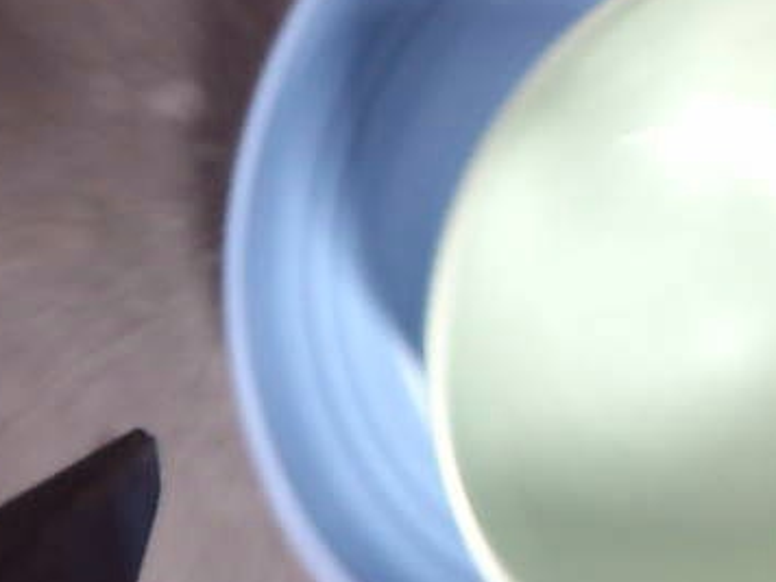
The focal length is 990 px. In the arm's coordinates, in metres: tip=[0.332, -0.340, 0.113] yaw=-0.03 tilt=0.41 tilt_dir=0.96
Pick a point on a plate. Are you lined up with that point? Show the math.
Plate: at (319, 258)
Where the gripper would land: (455, 388)
Offset right in the picture ≈ -0.021 m
Offset up in the picture ≈ 0.020 m
Picture right, in the arm's axes = (cos(yaw), sin(yaw)) = (cos(-0.03), sin(-0.03)) = (1.000, -0.030)
Picture up, in the arm's axes = (-sin(yaw), cos(yaw)) = (0.030, 1.000)
Move = offset right × picture right + offset up × picture up = -0.021 × (1.000, -0.030) + 0.020 × (0.030, 1.000) = (-0.020, 0.021) m
Target = tip + move = (0.332, -0.340) + (-0.020, 0.021) = (0.312, -0.319) m
Length of the move = √((-0.020)² + 0.021²) = 0.029 m
Lined up (within 0.02 m)? 0.029 ≥ 0.02, so no
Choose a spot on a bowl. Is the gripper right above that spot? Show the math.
Bowl: at (774, 304)
Where the gripper would land: (455, 388)
Offset right in the picture ≈ 0.081 m
Offset up in the picture ≈ 0.006 m
Picture right, in the arm's axes = (cos(yaw), sin(yaw)) = (cos(-0.03), sin(-0.03)) = (1.000, -0.030)
Picture up, in the arm's axes = (-sin(yaw), cos(yaw)) = (0.030, 1.000)
Move = offset right × picture right + offset up × picture up = 0.081 × (1.000, -0.030) + 0.006 × (0.030, 1.000) = (0.081, 0.004) m
Target = tip + move = (0.332, -0.340) + (0.081, 0.004) = (0.413, -0.336) m
Length of the move = √(0.081² + 0.004²) = 0.081 m
Lined up (within 0.02 m)? 0.081 ≥ 0.02, so no
